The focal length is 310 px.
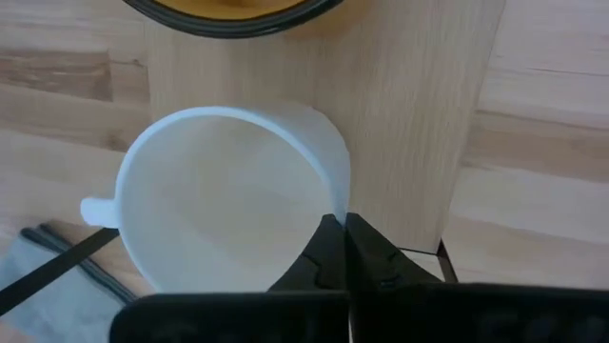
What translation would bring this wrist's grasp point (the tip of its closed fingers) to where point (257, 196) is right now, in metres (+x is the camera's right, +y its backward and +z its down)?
(-0.036, -0.054, -0.006)

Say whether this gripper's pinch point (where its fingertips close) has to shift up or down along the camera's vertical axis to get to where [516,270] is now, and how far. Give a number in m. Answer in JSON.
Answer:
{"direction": "down", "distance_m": 0.057}

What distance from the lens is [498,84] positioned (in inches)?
7.94

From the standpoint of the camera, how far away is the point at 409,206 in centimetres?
19.6

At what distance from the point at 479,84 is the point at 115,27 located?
26.6 centimetres

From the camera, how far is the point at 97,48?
253 millimetres

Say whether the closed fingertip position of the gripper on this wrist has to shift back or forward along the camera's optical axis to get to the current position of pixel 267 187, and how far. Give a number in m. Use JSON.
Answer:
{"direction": "forward", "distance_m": 0.055}

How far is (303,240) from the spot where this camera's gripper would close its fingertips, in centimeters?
5.0

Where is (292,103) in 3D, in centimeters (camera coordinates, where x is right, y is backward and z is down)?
(-0.8, -18.6, -4.2)

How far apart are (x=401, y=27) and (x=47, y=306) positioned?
0.478m

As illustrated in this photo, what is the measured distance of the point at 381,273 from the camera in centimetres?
6.5

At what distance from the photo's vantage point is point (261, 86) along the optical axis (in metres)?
0.191

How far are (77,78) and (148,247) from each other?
0.224 meters

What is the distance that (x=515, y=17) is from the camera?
18.8 centimetres

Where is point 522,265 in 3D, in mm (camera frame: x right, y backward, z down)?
(168, -236, 71)

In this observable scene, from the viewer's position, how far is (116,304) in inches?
13.31

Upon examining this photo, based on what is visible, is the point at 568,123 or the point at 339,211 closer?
the point at 339,211

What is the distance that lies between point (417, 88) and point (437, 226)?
8.7cm

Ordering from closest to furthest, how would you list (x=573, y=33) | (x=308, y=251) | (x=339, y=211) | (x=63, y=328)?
(x=308, y=251), (x=339, y=211), (x=573, y=33), (x=63, y=328)

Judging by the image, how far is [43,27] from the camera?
0.845ft

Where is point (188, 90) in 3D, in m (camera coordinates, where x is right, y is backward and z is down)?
(-0.076, -0.201, -0.054)

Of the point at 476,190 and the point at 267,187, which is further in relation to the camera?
the point at 476,190

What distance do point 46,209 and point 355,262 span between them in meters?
0.376

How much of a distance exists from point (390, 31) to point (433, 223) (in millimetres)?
118

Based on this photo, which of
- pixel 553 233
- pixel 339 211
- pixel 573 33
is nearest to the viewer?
pixel 339 211

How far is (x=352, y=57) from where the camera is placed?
17.5cm

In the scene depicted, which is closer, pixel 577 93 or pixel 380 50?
pixel 380 50
